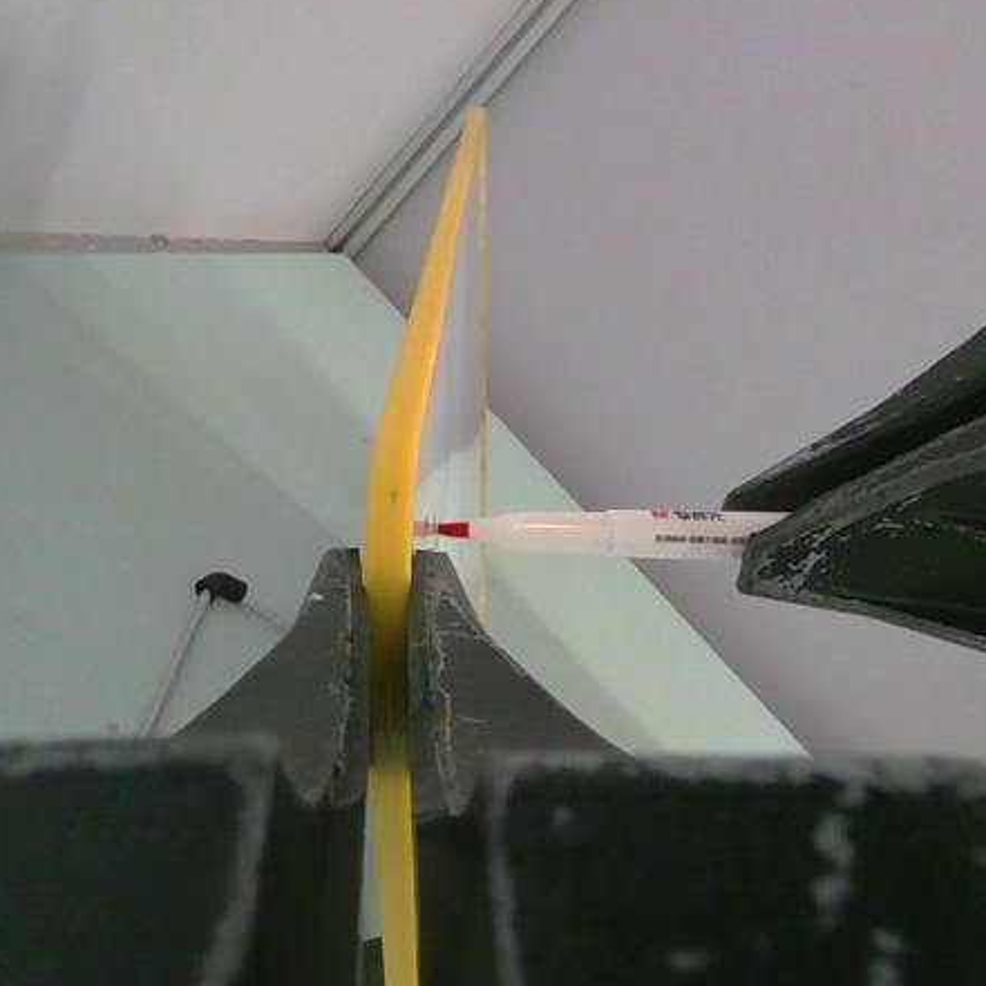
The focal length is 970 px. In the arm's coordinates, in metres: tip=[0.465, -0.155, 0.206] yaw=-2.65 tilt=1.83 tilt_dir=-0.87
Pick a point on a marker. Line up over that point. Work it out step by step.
Marker: pixel (622, 533)
Where the gripper would land: left of the image
Gap right in the image: about 0.053 m
Gap up in the image: about 0.049 m
Image right, in the arm's axes = (cos(yaw), sin(yaw)) = (cos(-2.65), sin(-2.65)) = (-0.882, -0.472)
Image up, in the arm's axes = (-sin(yaw), cos(yaw)) = (0.472, -0.882)
Move = gap right * image right + gap up * image up = 0.053 * (-0.882, -0.472) + 0.049 * (0.472, -0.882) = (-0.024, -0.068) m
New position = tip + move = (0.465, -0.155) + (-0.024, -0.068) = (0.441, -0.223) m
Distance to move = sqrt((-0.024)^2 + (-0.068)^2) = 0.072 m
Already lined up (within 0.02 m)? 0.072 >= 0.02, so no
